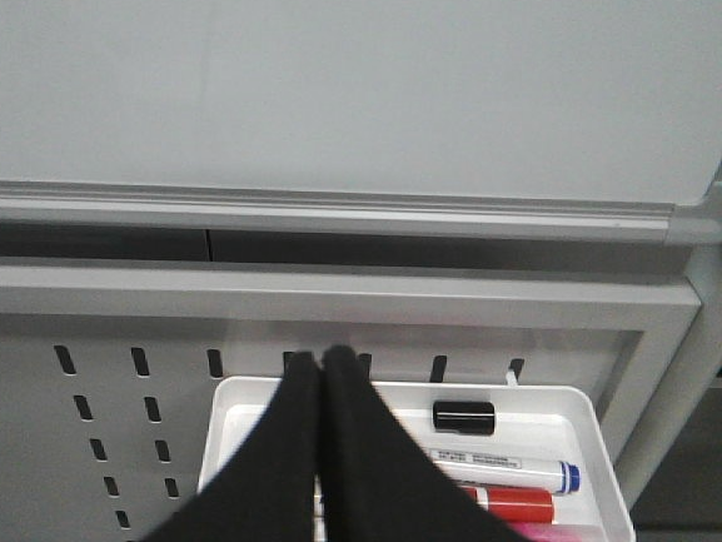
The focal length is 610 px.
camera depth of the red marker at (509, 502): 29cm
camera depth of the blue-capped marker at (509, 468): 31cm
camera depth of the black cap at (462, 414): 33cm
camera depth of the white perforated panel at (110, 406): 36cm
camera depth of the white tray at (584, 422): 33cm
width of the black cap at (462, 414) in scene: 2cm
the black cap at (462, 414) tip-to-tip length: 3cm
